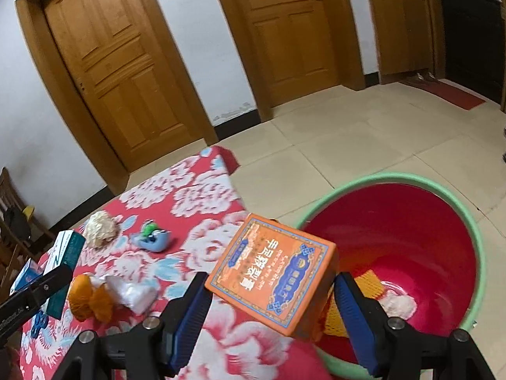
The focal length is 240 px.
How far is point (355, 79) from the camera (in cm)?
173.0
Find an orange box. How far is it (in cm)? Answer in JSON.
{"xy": [276, 272], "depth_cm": 9.8}
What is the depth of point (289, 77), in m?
1.780
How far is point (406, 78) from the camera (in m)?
1.759
